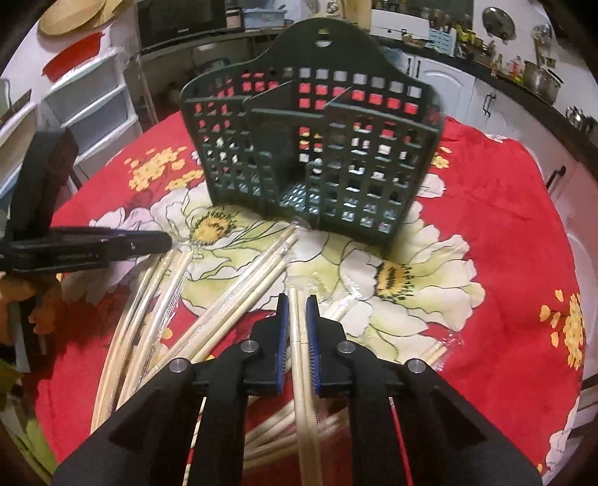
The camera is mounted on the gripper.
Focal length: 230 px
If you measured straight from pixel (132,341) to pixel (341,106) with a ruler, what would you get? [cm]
about 20.5 cm
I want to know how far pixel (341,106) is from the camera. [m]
about 0.102 m
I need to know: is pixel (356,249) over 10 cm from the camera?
yes
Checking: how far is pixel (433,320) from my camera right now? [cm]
about 12.9 cm
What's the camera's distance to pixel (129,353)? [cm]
about 12.2 cm
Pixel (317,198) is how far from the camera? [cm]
about 17.0 cm
